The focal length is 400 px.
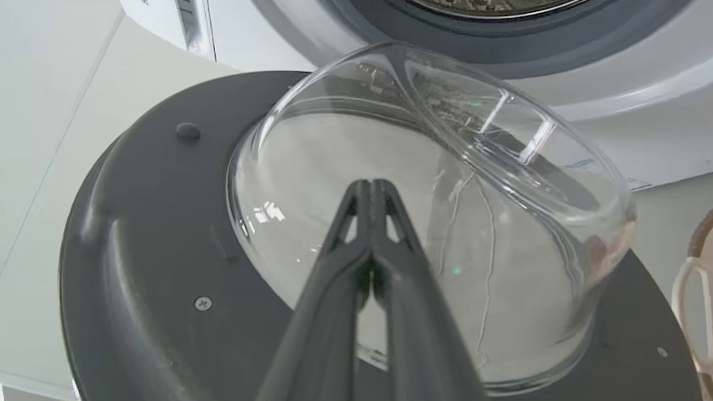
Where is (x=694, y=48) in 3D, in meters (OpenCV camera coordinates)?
(0.319, -0.143, 0.353)

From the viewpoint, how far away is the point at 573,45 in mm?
403

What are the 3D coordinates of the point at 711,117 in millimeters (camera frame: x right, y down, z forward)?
(403, -94, 430)

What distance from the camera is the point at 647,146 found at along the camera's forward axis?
519 millimetres

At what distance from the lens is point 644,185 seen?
2.073 feet

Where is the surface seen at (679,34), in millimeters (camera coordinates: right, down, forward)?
(297, -152, 344)

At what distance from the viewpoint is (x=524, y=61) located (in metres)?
0.443

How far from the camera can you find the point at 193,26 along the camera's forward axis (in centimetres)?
47.6

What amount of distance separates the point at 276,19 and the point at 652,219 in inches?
25.58

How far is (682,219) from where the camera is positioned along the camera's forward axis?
0.596 metres

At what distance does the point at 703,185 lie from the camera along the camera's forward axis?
57.1 cm

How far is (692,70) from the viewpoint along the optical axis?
14.85 inches

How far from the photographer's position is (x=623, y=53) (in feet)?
1.262
